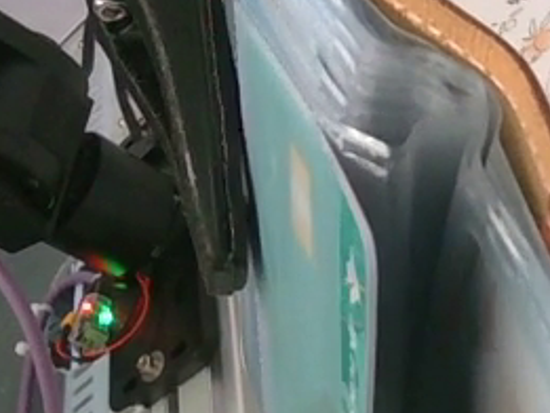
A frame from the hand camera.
1. I'd like the distance from the camera to the teal-green card at (323,285). I need it in centimetres. No need to be exact.
10 cm
2. Estimate depth: the spot at pixel (53,407). I need it in centimetres. No need to be exact.
46 cm
3. Distance of the spot at pixel (239,150) from the lens, in centimetres? No need to be exact.
13 cm
4. Check which of the spot at pixel (279,230) and the spot at pixel (407,163) is farther from the camera.
the spot at pixel (279,230)
5. What's the distance from my viewpoint to the spot at pixel (369,194), in centimetres? No need to be exact.
9 cm
